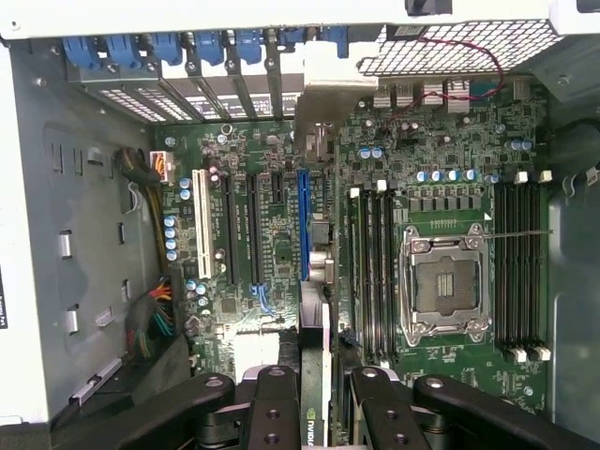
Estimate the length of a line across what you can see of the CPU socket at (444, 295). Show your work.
True size: about 8.4 cm
Edges: (442, 236), (446, 334)
Size in pixels = sqrt((446 - 442)^2 + (334 - 236)^2) = 98 px
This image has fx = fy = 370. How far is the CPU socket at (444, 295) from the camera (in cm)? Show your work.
Distance from the camera = focal length * true size / size in pixels = 370 * 8.4 / 98 = 31.7 cm
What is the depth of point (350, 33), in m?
0.181
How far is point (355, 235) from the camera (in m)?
0.304
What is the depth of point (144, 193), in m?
0.280
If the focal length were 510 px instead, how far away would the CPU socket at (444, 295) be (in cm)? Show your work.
Distance from the camera = focal length * true size / size in pixels = 510 * 8.4 / 98 = 43.7 cm
